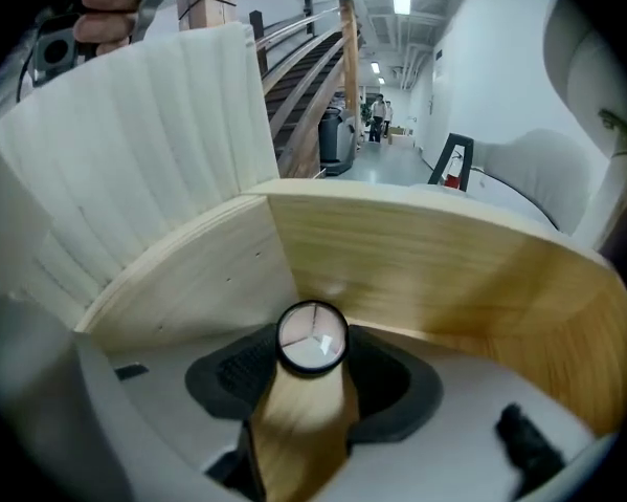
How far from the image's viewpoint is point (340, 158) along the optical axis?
5.262 feet

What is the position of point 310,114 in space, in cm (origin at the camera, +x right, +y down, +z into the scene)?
(-2.6, -111.1, 105.2)

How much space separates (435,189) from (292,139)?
975 mm

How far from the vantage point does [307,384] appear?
0.299 ft

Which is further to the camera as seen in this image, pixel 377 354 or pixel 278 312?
pixel 278 312

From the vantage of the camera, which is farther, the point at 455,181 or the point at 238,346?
the point at 455,181

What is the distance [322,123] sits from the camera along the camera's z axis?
4.242 ft

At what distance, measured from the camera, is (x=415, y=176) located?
171.7cm

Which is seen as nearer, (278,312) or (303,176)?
(278,312)

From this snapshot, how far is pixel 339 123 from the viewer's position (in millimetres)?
1316

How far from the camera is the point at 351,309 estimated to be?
10.6 centimetres

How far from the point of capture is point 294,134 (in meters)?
0.994

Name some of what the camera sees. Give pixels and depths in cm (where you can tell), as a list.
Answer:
- tan makeup bottle (296, 426)
- round silvery cap (311, 340): 9.7 cm

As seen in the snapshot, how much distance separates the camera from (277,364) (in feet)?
0.309

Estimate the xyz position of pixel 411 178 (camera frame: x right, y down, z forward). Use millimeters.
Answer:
(1211, -886, 1662)

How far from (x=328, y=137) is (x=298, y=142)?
545 millimetres

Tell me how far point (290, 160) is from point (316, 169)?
49.7 cm
